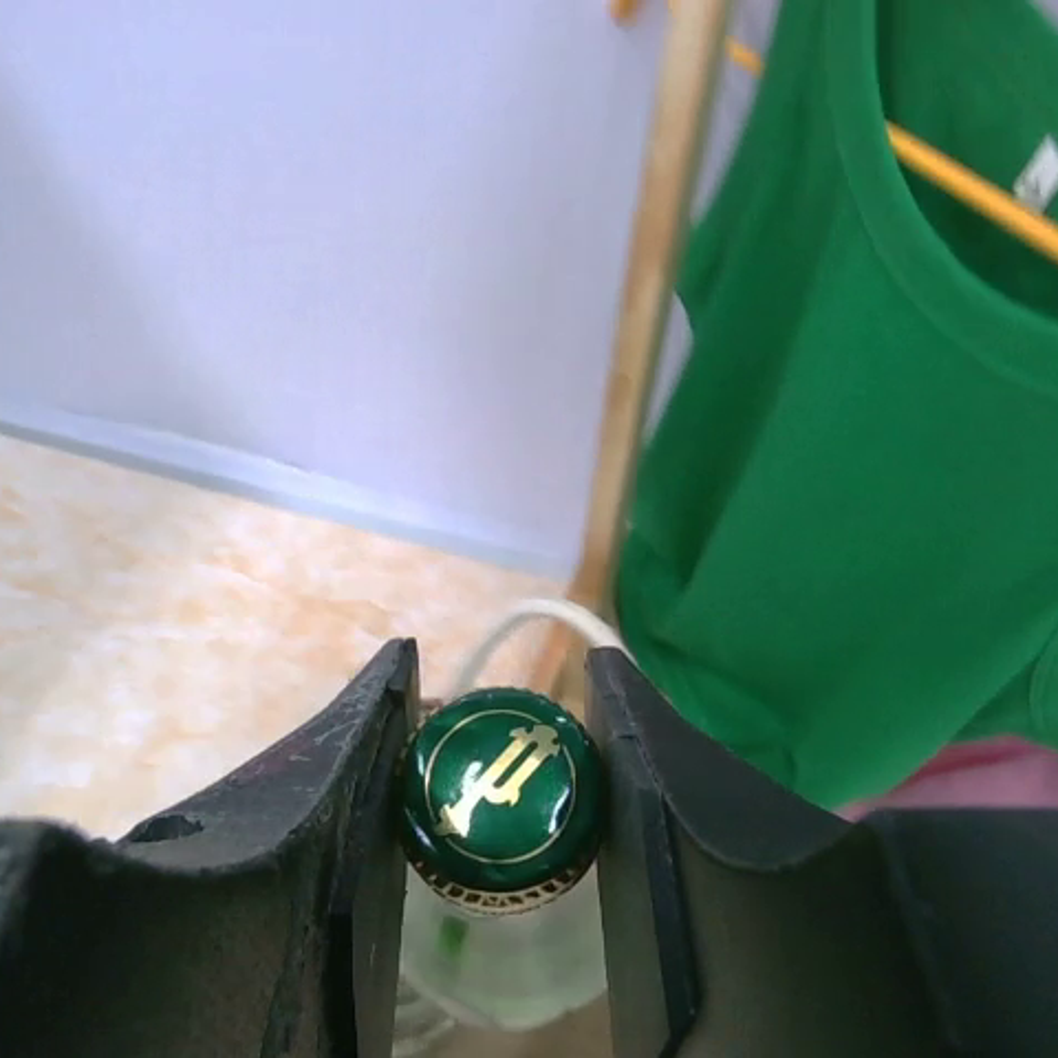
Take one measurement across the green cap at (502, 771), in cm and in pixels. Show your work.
True size ≈ 2.7 cm
Endpoints: (502, 688), (502, 913)
Size in the image = 913 − 688 = 225 px
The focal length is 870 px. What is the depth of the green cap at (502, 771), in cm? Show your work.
Distance from the camera = focal length × true size ÷ size in the image = 870 × 2.7 ÷ 225 = 10.4 cm
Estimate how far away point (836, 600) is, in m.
0.423
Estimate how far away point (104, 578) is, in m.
0.651
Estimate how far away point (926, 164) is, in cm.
29.3
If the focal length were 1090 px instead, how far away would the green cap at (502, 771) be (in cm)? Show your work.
Distance from the camera = focal length × true size ÷ size in the image = 1090 × 2.7 ÷ 225 = 13.1 cm
